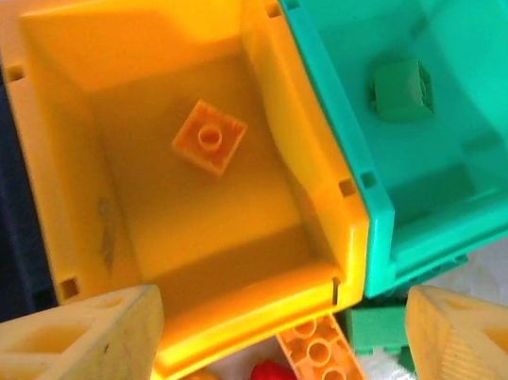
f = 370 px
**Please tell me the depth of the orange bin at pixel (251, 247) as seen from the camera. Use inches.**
8.7 inches

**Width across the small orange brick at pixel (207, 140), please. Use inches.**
1.3 inches

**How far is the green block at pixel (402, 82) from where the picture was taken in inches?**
9.1 inches

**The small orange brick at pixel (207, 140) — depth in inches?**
8.6 inches

